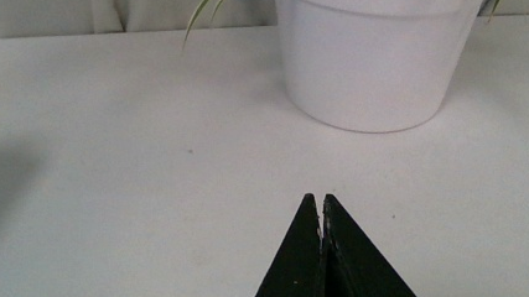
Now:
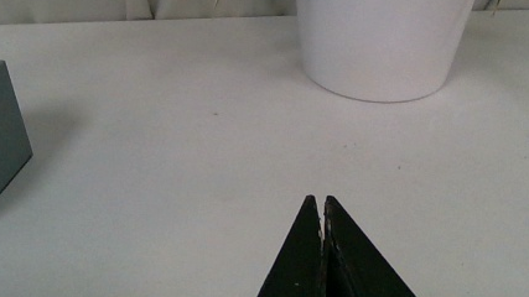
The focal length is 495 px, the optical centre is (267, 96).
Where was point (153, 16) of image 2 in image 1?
[123, 29]
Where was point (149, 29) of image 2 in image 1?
[119, 44]
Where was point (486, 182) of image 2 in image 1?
[489, 233]
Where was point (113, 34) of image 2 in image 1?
[79, 50]
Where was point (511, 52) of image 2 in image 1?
[508, 67]
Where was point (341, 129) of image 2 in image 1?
[329, 167]
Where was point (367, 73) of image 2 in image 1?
[356, 103]
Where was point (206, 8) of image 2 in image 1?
[181, 19]
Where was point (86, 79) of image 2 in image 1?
[47, 108]
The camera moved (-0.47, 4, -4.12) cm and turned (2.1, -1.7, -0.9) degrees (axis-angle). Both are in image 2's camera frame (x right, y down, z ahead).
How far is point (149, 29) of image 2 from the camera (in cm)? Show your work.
Match in image 1: (119, 44)
Lens distortion: small
With the camera's turn undone = (119, 44) rotated by (-2.1, 1.7, 0.9) degrees = (136, 60)
Shift in y = 60 − 29 = 31 px
Pixels from centre = 60 − 96 = -36 px
Depth = (focal length × move down − pixels from centre × move ahead) / shift = (495 × 4 − (-36) × (-4.12)) / 31 = (1980 − 148.32) / 31 = 1831.68 / 31 = 59.1 cm
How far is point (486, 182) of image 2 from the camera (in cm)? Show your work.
Match in image 1: (489, 233)
Lens distortion: small
With the camera's turn undone = (489, 233) rotated by (-2.1, 1.7, 0.9) degrees = (507, 259)
Shift in y = 259 − 182 = 77 px
Pixels from centre = 259 − 96 = 163 px
Depth = (focal length × move down − pixels from centre × move ahead) / shift = (495 × 4 − 163 × (-4.12)) / 77 = (1980 − (-671.56)) / 77 = 2651.56 / 77 = 34.4 cm
